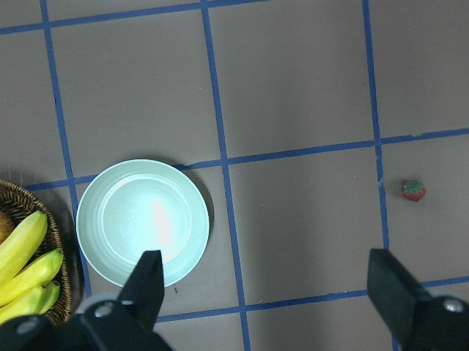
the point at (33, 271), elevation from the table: 7 cm
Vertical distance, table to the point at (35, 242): 6 cm
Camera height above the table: 52 cm
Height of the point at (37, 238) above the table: 6 cm
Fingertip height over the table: 37 cm
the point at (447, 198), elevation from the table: 0 cm
